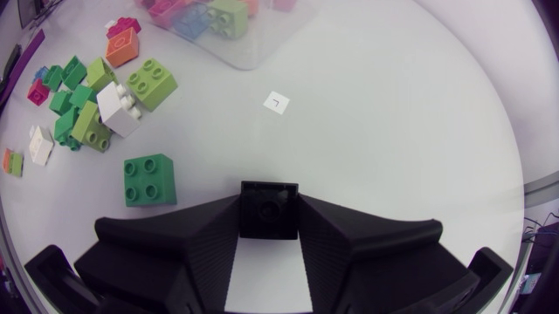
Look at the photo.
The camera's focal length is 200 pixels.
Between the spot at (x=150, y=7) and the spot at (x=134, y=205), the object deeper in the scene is the spot at (x=150, y=7).
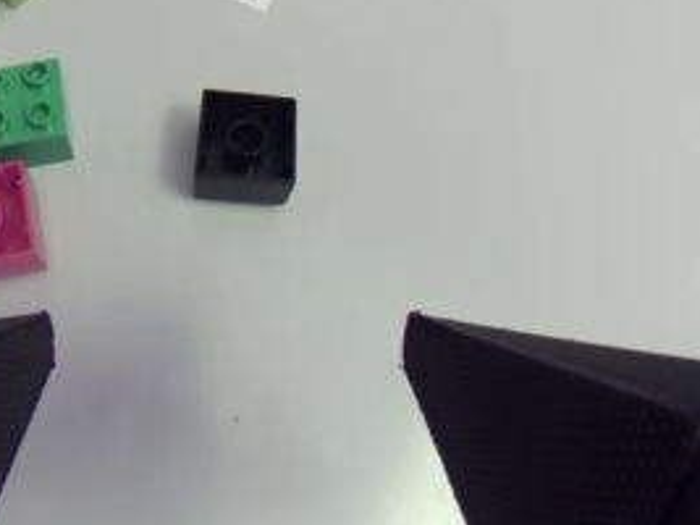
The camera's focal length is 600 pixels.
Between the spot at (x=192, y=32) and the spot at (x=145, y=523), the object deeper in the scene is the spot at (x=192, y=32).
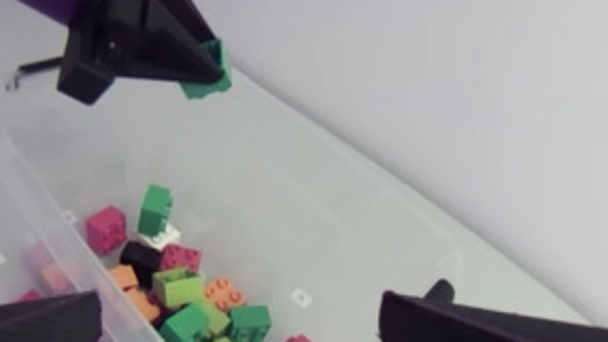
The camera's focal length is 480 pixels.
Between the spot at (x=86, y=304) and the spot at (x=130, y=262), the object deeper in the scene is the spot at (x=130, y=262).
